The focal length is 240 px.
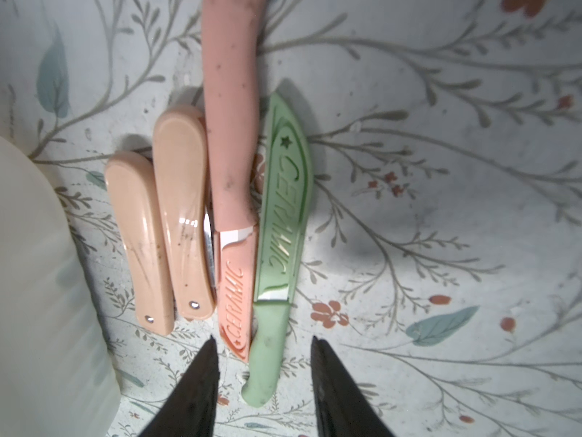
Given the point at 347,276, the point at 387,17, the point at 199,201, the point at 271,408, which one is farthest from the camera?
the point at 271,408

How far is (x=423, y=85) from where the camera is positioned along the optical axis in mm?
81

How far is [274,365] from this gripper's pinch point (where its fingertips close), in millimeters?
54

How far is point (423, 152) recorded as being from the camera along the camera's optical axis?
0.295 ft

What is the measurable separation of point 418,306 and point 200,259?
0.102 meters

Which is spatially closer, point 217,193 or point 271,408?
point 217,193

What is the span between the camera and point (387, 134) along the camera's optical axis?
0.088 meters

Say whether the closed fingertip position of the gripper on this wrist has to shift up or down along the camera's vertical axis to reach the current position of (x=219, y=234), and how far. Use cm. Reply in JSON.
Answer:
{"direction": "up", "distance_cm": 4.3}

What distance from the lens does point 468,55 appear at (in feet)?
0.253

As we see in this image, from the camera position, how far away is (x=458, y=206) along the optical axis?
9.7 centimetres

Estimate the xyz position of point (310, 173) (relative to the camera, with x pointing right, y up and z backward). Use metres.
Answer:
(0.006, 0.016, -0.091)

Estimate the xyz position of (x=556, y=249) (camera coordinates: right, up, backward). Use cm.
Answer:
(9.8, -1.1, -10.2)

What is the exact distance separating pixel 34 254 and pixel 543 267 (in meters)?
0.208

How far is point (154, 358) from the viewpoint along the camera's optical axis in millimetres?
165

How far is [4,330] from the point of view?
3.31 inches

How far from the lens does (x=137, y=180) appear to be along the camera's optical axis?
0.307ft

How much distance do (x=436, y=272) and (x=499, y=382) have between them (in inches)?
2.94

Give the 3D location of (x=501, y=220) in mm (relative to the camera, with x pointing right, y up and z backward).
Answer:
(77, 0, -98)

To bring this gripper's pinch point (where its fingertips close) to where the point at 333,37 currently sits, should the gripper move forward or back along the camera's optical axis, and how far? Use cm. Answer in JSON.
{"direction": "back", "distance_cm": 1.8}

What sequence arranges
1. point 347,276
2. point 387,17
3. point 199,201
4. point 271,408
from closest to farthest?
point 387,17 → point 199,201 → point 347,276 → point 271,408

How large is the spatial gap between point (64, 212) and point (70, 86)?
0.205 feet

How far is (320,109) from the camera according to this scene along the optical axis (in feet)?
0.283

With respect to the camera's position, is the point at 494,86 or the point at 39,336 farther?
the point at 39,336

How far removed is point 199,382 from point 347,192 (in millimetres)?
78

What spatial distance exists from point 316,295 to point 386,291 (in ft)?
0.106

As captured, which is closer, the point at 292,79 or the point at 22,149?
the point at 292,79

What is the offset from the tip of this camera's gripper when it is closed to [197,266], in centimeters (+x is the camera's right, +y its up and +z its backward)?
(-3.5, 2.8, -1.6)
